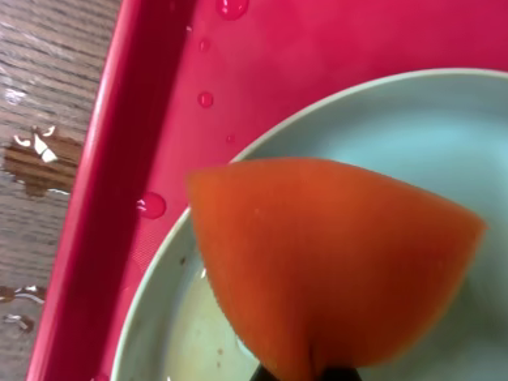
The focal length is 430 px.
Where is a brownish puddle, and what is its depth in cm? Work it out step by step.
Position in the image: (42, 154)
Edges: (31, 196), (49, 128)
Size in the image = √((49 − 31)² + (196 − 128)²) = 70 px
Actual size ≈ 1.9 cm
Depth = focal length × actual size ÷ size in the image = 430 × 1.9 ÷ 70 = 11.7 cm
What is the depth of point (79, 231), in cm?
10.3
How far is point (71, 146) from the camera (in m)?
0.114
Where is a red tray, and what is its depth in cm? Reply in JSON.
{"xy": [210, 76], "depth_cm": 11.7}
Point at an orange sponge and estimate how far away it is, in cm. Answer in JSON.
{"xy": [338, 248], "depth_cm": 9.3}
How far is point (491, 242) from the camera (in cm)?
13.7
